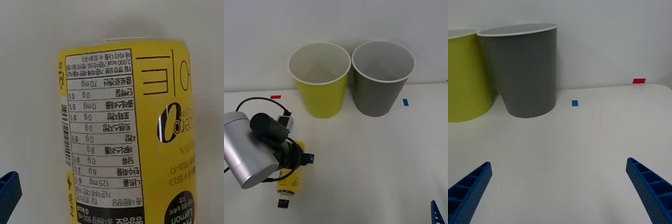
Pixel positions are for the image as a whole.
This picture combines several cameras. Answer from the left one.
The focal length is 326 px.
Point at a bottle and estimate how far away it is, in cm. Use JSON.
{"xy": [130, 192], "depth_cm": 13.2}
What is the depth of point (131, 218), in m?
0.132
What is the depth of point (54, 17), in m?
0.188
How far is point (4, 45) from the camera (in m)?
0.188
